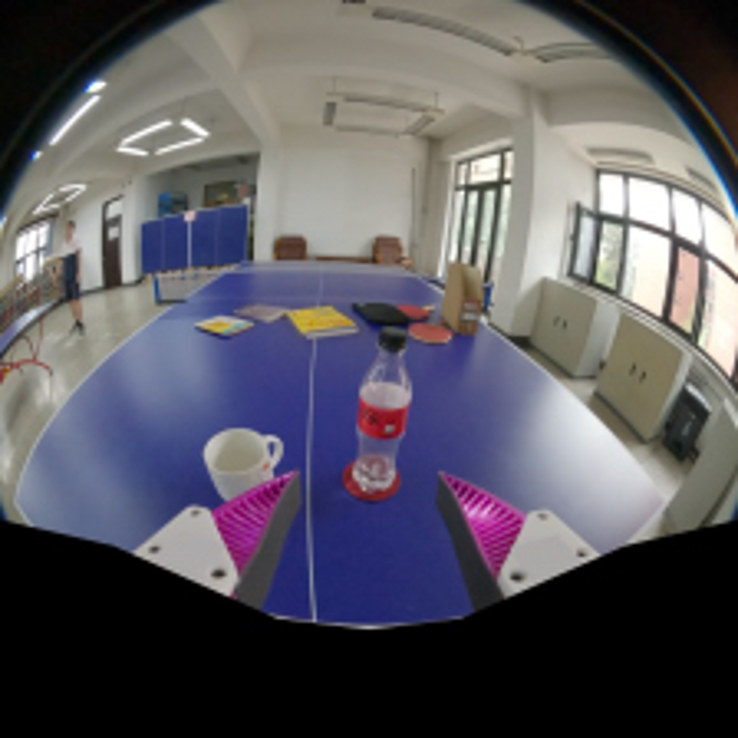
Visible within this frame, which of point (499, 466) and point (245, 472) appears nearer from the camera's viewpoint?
point (245, 472)

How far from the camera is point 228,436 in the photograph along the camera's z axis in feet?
1.187

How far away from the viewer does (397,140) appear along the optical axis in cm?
509.3

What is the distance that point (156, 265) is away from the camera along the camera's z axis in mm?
5232

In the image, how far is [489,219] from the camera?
4300 millimetres

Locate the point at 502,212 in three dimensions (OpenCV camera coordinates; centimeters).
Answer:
(220.0, -257.2, 388.4)

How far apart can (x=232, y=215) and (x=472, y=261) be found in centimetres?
511.2

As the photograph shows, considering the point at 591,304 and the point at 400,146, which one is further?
the point at 400,146

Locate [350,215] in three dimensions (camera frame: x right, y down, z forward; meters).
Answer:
(-0.419, -3.447, 5.884)

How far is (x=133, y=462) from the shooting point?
35.9 centimetres

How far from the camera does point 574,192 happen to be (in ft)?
8.114

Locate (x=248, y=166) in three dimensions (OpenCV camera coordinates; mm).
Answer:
(-3634, -6074, 6476)

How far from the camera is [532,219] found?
2592 millimetres

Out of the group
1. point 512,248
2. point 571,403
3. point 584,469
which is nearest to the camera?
point 584,469

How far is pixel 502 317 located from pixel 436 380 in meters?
3.120

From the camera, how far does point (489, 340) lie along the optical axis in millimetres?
1051

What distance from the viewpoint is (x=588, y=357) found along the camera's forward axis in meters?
2.491

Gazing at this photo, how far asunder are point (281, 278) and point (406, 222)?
540.8 centimetres

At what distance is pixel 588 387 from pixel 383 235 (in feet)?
17.751

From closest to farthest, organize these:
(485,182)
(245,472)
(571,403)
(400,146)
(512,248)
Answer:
(245,472) → (571,403) → (512,248) → (485,182) → (400,146)

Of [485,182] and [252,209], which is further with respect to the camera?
[252,209]

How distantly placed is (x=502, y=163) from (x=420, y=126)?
1.549 metres

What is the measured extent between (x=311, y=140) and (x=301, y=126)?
457 millimetres
